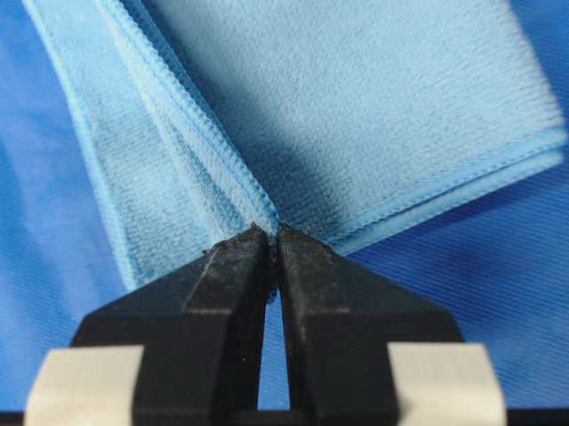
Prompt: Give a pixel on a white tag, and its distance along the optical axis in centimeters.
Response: I don't see the white tag anywhere in the frame.

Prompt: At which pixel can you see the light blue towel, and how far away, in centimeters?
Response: <356, 115>, 17.6 cm

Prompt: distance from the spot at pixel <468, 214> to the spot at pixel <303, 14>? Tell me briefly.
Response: Roughly 8.0 cm.

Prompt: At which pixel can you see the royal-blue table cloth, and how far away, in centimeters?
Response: <498, 293>, 17.0 cm

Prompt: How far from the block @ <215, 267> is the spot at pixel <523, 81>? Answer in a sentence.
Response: I can't tell, because I don't see any block.

